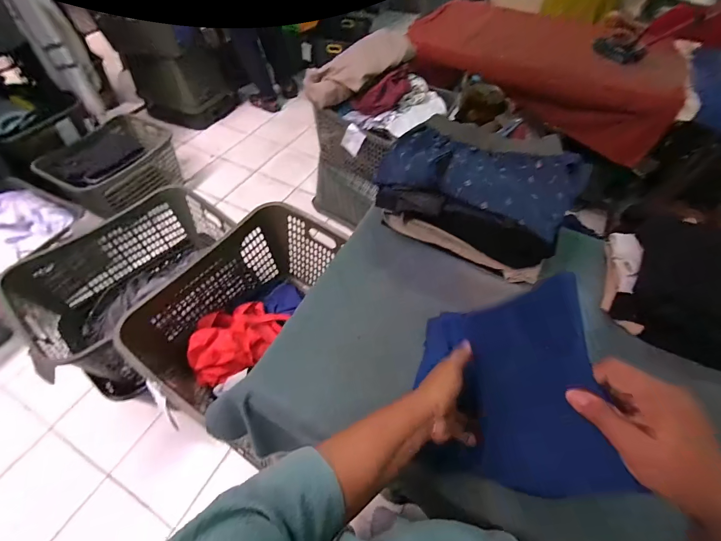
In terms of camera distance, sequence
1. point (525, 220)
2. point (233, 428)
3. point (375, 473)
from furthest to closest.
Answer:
1. point (233, 428)
2. point (525, 220)
3. point (375, 473)

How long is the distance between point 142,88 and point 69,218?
1298 mm

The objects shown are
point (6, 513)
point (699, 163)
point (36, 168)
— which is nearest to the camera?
point (6, 513)

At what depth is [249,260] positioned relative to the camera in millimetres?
1021

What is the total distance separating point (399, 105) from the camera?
1244 millimetres

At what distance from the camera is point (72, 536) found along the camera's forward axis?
1015 mm

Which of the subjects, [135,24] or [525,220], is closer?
[525,220]

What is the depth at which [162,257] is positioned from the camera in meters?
1.23

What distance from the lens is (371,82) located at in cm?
120.5

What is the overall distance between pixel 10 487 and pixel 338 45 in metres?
2.85

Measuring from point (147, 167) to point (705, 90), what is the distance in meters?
2.35

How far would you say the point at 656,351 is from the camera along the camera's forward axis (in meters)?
0.56

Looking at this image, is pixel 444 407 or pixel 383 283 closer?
pixel 444 407

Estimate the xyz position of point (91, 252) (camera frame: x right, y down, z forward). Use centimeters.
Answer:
(-87.0, -5.7, 109.0)

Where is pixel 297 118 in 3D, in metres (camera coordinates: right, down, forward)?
(-0.476, -1.143, 2.534)

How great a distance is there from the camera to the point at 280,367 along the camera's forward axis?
0.52m

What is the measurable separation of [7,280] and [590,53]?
7.050ft

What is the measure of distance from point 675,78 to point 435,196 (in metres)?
1.25

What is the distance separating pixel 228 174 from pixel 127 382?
4.380 ft

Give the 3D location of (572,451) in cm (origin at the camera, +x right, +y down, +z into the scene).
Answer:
(20.9, 17.8, 33.1)

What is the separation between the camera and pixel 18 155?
4.984ft

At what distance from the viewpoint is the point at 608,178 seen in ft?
5.19

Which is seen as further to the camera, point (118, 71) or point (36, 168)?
point (118, 71)
